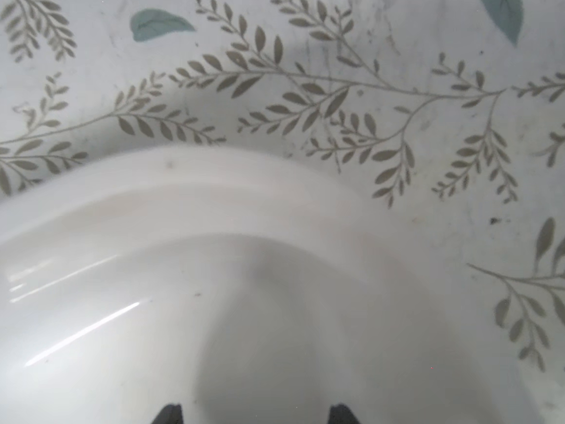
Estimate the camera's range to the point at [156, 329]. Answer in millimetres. 103mm.
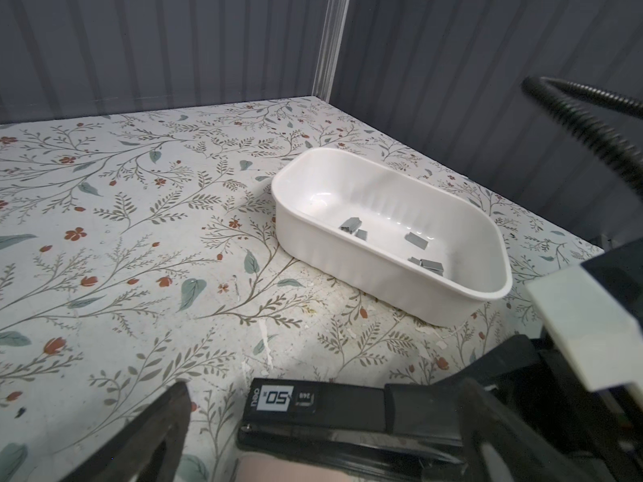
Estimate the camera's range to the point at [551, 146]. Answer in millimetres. 518mm.
